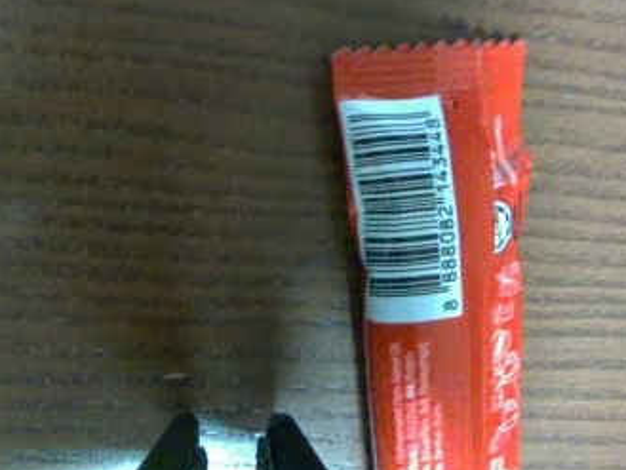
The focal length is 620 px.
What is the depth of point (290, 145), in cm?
9.5
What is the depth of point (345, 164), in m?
0.10
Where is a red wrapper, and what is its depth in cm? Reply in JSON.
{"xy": [425, 97], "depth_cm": 8.9}
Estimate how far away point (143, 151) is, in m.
0.09
